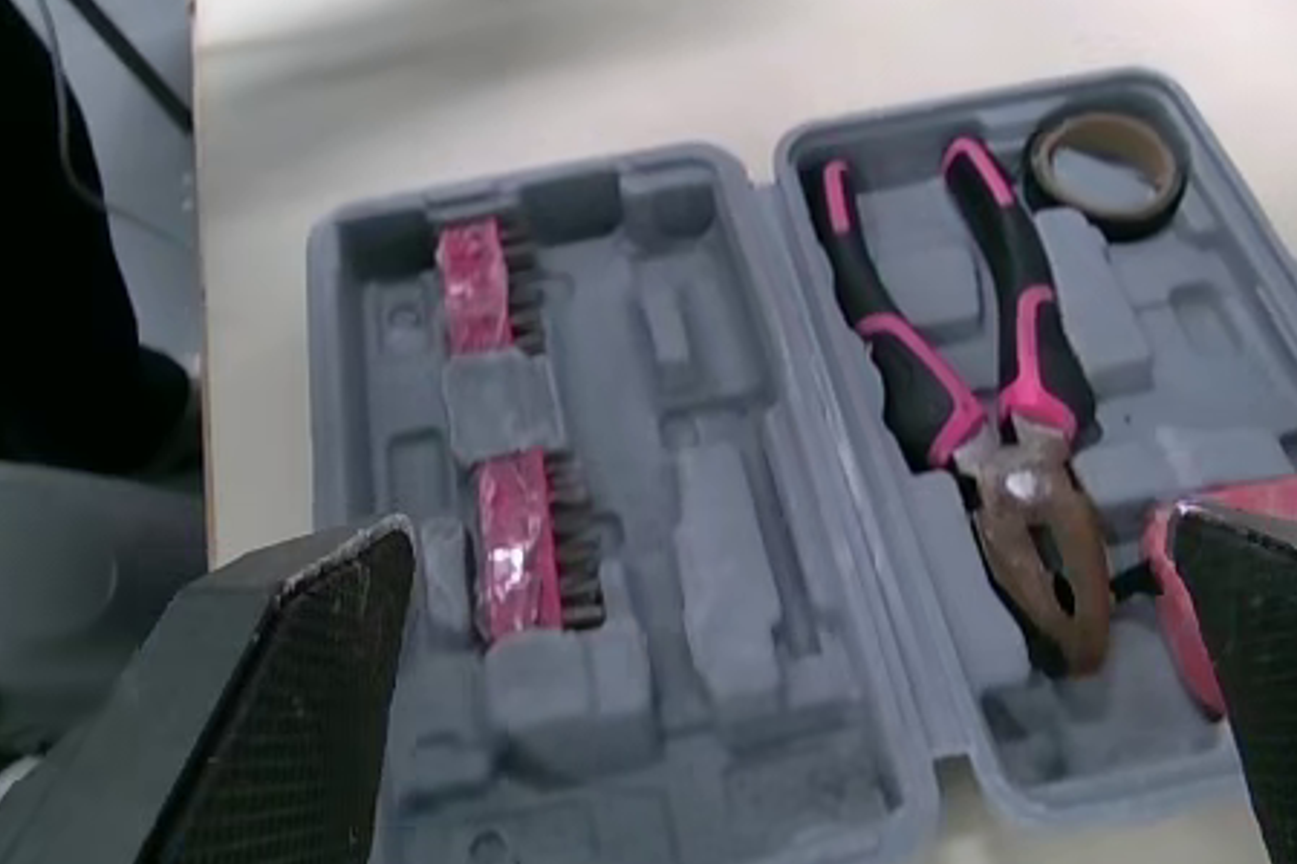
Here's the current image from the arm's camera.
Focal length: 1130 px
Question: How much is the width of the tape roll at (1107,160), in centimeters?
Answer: 4.3 centimeters.

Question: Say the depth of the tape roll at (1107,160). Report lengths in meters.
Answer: 0.320 meters.

